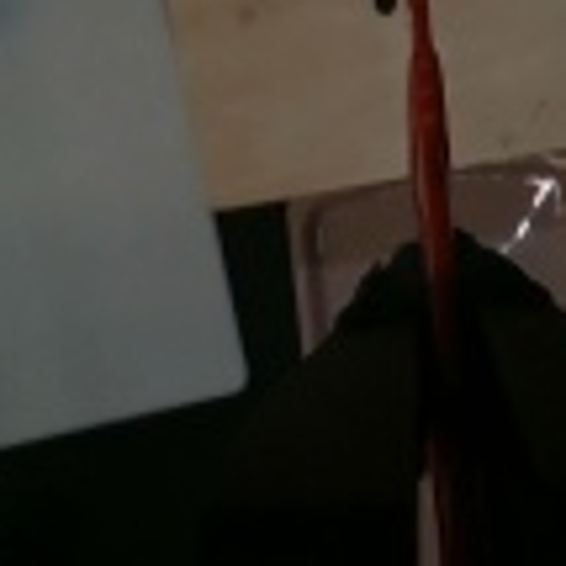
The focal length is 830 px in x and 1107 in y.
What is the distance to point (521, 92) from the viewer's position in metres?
0.285

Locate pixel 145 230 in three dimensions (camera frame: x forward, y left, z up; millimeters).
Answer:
(433, 68, 21)

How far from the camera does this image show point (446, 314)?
113 mm

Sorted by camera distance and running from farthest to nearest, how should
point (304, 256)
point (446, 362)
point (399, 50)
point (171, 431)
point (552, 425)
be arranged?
point (171, 431) > point (304, 256) > point (399, 50) > point (446, 362) > point (552, 425)

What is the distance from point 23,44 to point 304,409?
36.0cm

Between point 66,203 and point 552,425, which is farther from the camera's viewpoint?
point 66,203

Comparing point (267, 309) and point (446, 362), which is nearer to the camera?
point (446, 362)

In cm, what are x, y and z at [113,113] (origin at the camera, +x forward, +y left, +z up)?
(41.7, 8.2, 6.3)

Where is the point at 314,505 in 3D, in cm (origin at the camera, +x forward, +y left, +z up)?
(7.7, -0.3, -1.5)

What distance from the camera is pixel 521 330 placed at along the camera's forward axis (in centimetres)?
10.2

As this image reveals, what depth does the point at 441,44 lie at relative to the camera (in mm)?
284

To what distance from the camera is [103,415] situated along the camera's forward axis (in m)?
0.465

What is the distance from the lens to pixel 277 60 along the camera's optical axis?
295 millimetres

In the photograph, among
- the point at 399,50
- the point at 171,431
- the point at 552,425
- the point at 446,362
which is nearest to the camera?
the point at 552,425

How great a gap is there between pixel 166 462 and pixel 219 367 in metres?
0.053

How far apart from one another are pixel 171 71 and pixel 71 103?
0.052 meters

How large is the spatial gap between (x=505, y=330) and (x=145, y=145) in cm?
33.6

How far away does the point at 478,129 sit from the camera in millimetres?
291

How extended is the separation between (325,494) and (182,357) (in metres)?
0.375

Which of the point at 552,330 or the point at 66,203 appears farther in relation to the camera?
the point at 66,203

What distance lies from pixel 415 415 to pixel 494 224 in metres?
0.332

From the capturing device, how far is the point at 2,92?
0.423 meters

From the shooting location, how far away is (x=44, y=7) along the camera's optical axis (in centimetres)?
40.7
